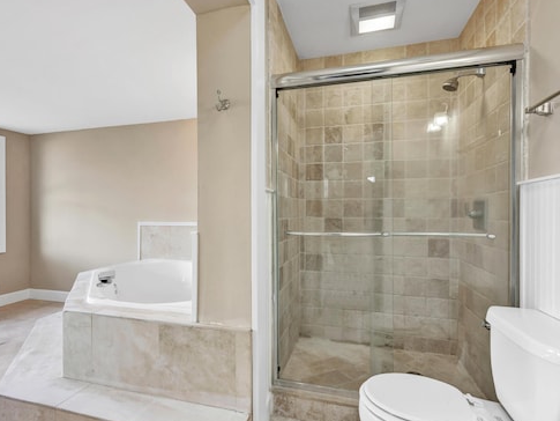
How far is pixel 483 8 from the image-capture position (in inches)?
74.3

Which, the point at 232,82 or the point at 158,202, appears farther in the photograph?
the point at 158,202

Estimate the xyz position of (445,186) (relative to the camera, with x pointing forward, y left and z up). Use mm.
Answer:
(2014, -1032, 148)

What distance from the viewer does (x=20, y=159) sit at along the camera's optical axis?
3.98m

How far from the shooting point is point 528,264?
1449 millimetres

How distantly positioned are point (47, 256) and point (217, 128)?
12.9 feet

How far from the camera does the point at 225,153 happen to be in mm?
1474

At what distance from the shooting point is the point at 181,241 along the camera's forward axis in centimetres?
362

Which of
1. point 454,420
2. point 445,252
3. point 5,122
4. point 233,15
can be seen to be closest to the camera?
point 454,420

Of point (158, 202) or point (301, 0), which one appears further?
point (158, 202)

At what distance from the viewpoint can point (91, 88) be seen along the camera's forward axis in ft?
8.79

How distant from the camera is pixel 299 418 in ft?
5.48

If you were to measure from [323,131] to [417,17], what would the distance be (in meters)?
0.90

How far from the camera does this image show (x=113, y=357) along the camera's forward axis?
1554 mm

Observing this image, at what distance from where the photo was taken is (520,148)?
151cm

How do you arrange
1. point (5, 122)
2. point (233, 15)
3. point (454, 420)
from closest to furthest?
point (454, 420), point (233, 15), point (5, 122)

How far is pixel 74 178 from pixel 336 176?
140 inches

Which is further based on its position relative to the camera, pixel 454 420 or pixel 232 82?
pixel 232 82

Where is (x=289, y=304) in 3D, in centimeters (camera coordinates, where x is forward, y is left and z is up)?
(205, -5, -62)

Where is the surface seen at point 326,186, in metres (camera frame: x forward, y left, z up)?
(2.21, -0.32, 0.17)

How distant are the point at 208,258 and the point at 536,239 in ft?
4.79

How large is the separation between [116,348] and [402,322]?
1733 millimetres

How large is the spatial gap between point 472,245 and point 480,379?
73 cm
